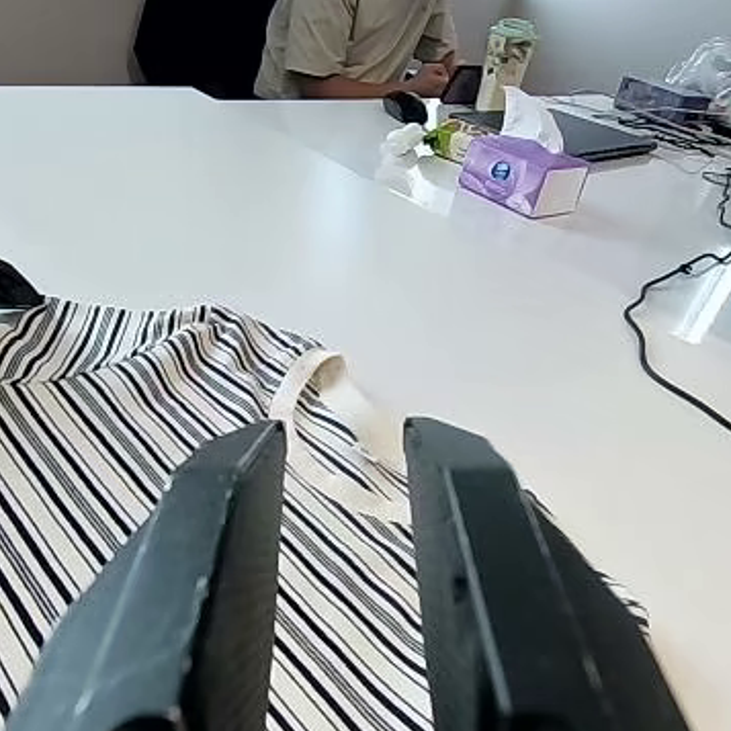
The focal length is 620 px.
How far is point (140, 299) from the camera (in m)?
0.462
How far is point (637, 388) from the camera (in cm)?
48.2
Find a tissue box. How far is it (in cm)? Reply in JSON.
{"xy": [535, 181], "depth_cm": 73.9}
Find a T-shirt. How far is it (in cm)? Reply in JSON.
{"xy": [353, 13], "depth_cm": 133.1}
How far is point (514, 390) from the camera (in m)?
0.451
